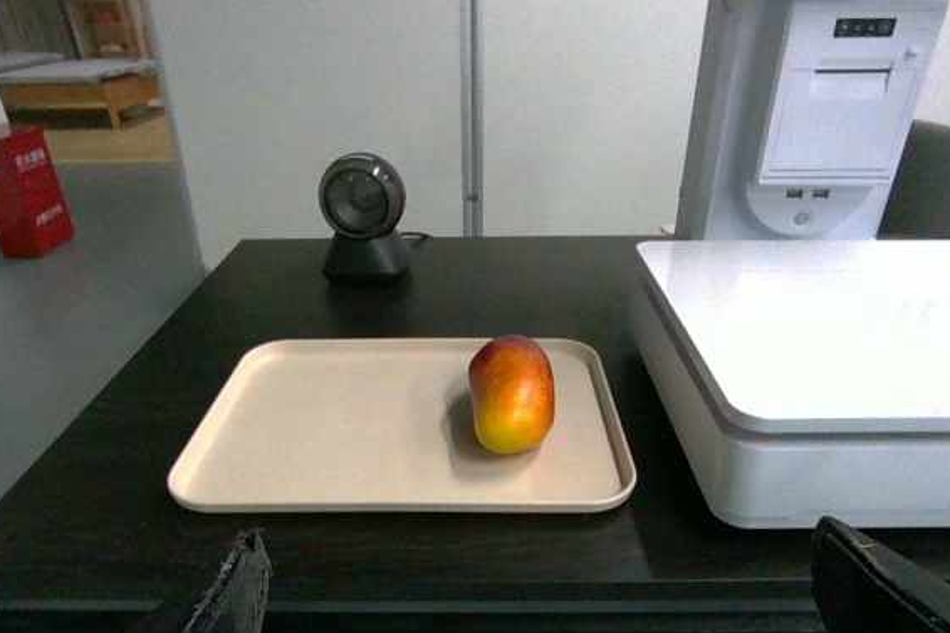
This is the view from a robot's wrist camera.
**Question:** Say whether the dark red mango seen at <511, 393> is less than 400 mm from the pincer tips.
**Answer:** Yes

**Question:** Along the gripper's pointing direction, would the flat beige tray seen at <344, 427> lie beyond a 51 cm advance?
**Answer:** No

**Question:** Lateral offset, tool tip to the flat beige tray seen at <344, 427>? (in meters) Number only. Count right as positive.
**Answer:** -0.102

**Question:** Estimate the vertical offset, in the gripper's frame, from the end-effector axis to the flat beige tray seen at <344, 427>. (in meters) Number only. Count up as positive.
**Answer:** -0.208

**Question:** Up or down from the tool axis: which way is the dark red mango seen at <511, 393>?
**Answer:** down

